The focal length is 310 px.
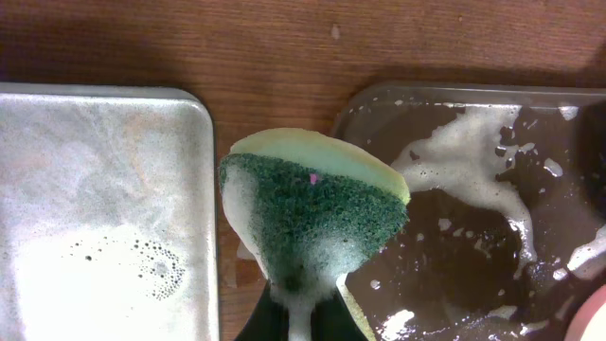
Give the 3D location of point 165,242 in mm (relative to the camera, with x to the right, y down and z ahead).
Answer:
(-107, 55, 237)

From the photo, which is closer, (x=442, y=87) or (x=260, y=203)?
(x=260, y=203)

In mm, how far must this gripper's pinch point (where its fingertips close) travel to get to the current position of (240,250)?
164

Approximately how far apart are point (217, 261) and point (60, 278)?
0.120 m

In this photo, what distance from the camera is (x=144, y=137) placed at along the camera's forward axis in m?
0.218

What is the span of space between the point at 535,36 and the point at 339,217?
25.5cm

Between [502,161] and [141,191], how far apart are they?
283mm

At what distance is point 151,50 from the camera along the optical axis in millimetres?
210

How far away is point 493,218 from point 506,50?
0.442ft

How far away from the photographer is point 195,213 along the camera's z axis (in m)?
0.234

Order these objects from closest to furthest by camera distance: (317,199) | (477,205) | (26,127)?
(317,199) → (26,127) → (477,205)

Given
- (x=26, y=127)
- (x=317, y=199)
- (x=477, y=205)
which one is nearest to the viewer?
(x=317, y=199)

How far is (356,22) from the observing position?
0.714ft

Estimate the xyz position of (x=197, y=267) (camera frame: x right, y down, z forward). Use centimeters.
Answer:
(-8.5, 7.7, 24.4)

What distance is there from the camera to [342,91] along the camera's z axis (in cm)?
22.7

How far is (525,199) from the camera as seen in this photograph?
0.844 feet

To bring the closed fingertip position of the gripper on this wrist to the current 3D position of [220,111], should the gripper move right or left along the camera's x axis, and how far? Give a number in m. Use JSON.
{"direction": "left", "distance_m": 0.060}

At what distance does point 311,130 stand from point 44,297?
24.6 cm

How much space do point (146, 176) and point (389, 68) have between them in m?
0.196

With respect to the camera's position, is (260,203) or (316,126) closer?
(260,203)

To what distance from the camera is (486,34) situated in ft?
0.747

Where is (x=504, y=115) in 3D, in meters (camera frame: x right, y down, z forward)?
(0.157, -0.044, 0.239)

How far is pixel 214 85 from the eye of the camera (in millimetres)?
219

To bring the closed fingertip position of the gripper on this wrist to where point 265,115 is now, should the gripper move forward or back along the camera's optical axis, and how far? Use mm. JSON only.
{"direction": "forward", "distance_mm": 131}

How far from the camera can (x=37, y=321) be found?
24.2 centimetres

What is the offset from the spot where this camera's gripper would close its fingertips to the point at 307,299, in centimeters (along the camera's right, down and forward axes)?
(0.2, -0.4, -2.5)
